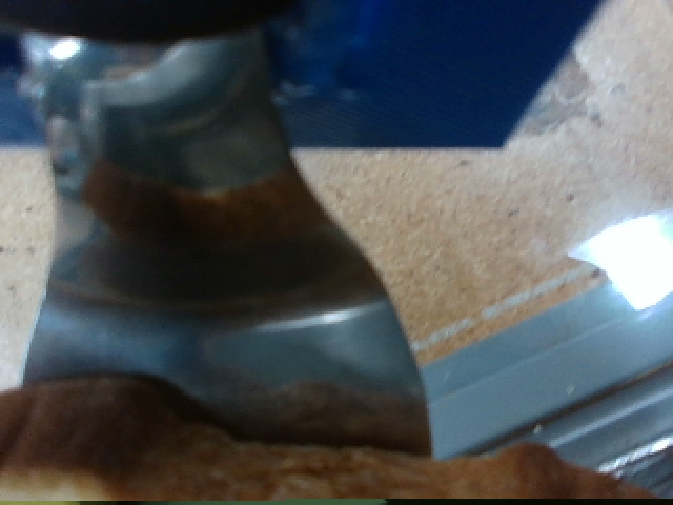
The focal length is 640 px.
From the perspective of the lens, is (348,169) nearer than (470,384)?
No

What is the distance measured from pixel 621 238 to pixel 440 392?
0.343 ft

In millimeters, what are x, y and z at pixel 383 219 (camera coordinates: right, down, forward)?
(13, -11, 232)

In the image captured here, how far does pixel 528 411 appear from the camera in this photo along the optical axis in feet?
0.507

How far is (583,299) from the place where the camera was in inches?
6.36

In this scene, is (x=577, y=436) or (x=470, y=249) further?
(x=470, y=249)

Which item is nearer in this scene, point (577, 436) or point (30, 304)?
point (577, 436)

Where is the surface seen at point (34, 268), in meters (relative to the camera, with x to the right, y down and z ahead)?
(-0.116, 0.007, 0.242)

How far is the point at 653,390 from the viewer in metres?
0.146

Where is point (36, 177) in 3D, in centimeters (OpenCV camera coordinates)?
(-11.6, -2.7, 24.4)

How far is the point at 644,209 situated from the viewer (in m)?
0.225

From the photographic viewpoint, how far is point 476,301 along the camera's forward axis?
8.96 inches

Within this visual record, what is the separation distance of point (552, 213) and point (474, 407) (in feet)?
0.314

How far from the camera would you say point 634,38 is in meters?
0.229

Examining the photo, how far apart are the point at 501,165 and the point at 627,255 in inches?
2.10

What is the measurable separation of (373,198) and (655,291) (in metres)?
0.103

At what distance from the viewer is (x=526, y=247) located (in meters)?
0.227

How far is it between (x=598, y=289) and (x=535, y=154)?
8.0cm

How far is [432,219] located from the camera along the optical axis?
0.231m

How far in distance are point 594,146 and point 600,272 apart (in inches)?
1.75

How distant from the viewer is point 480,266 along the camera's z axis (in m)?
0.228
